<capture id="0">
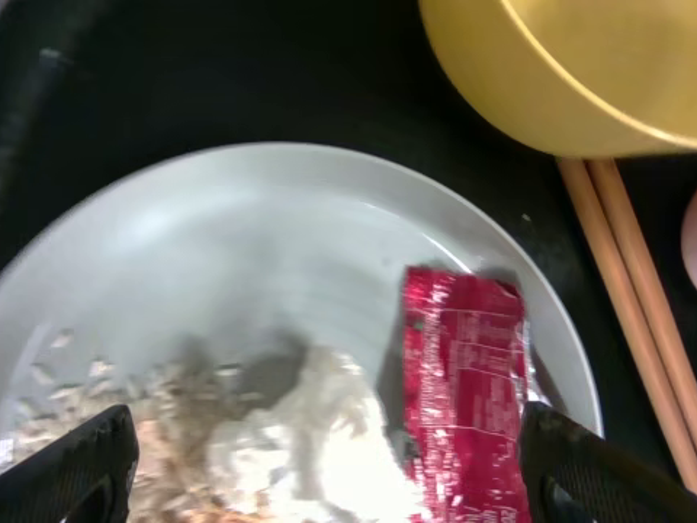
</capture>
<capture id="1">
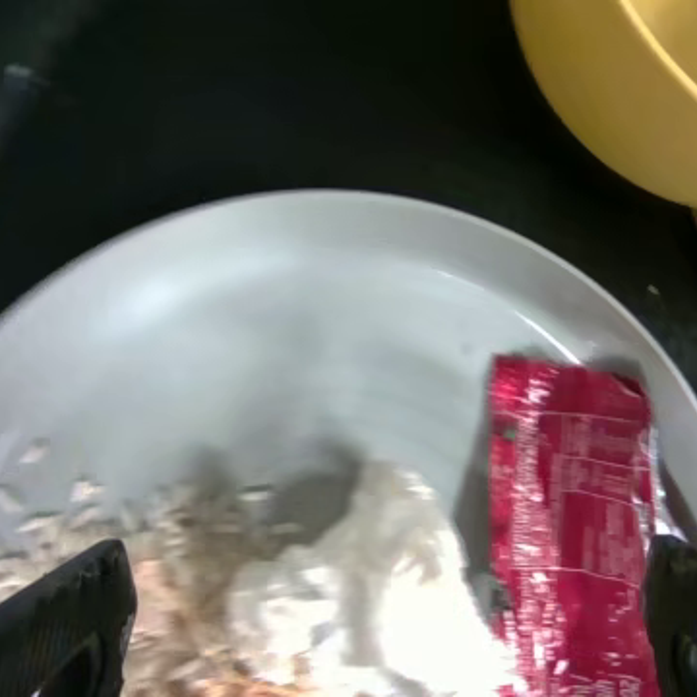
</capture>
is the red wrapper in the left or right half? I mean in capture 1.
right
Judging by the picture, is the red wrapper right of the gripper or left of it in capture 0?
right
